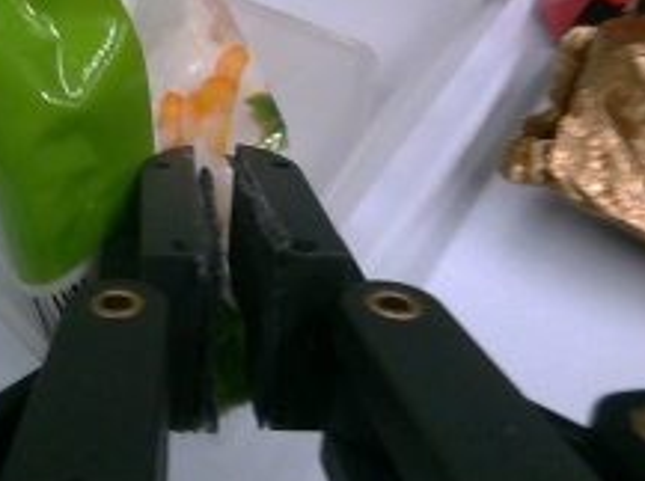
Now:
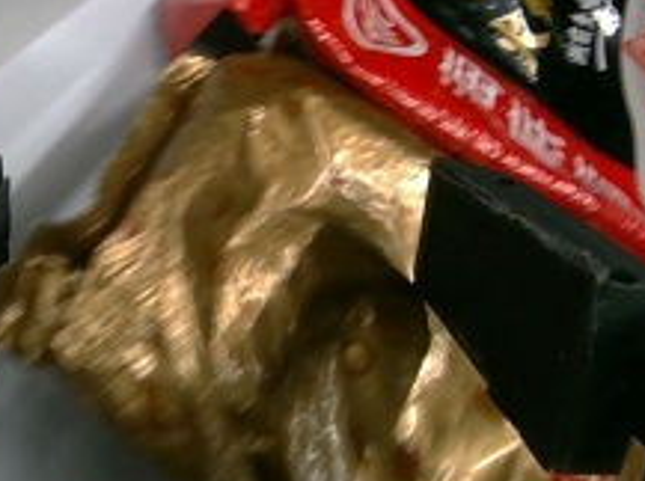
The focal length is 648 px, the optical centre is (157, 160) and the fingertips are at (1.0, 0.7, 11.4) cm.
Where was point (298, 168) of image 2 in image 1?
out of view
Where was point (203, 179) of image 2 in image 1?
[611, 85]
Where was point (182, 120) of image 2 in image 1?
[584, 61]
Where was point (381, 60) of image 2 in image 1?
out of view
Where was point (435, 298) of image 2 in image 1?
out of view
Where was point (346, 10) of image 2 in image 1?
out of view
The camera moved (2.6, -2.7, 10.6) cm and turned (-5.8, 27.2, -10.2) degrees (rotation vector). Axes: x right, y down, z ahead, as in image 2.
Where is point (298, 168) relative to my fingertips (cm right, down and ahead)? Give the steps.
In image 1: out of view, so can't triangulate
Depth by eye ≈ 10.3 cm
Right of the camera = (x - centre x) × depth / focal length = (298 - 157) × 10.3 / 648 = 2.2 cm
Down from the camera = (y - centre y) × depth / focal length = (168 - 160) × 10.3 / 648 = 0.1 cm
From the fingertips = (right, down, depth) - fingertips = (2.2, 0.1, 10.3) - (1.0, 0.7, 11.4) = (1.2, -0.6, -1.1) cm
Between the fingers? yes
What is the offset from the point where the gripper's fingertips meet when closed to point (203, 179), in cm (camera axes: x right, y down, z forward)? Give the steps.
In image 1: (611, 85)
Lens distortion: small
Corrected for the turn = (611, 85) rotated by (5.8, -27.2, 10.2) degrees = (259, 80)
Parallax in y = 80 - 179 = -99 px
Pixels from centre = 80 - 160 = -80 px
Depth = (focal length × move down - pixels from centre × move ahead) / parallax = (648 × (-2.7) - (-80) × 10.6) / (-99) = (-1749.6 - (-848)) / (-99) = -901.6 / (-99) = 9.1 cm
Right of the camera = (x - centre x) × depth / focal length = (203 - 157) × 9.1 / 648 = 0.6 cm
Down from the camera = (y - centre y) × depth / focal length = (179 - 160) × 9.1 / 648 = 0.3 cm
From the fingertips = (right, down, depth) - fingertips = (0.6, 0.3, 9.1) - (1.0, 0.7, 11.4) = (-0.4, -0.4, -2.3) cm
Between the fingers? maybe
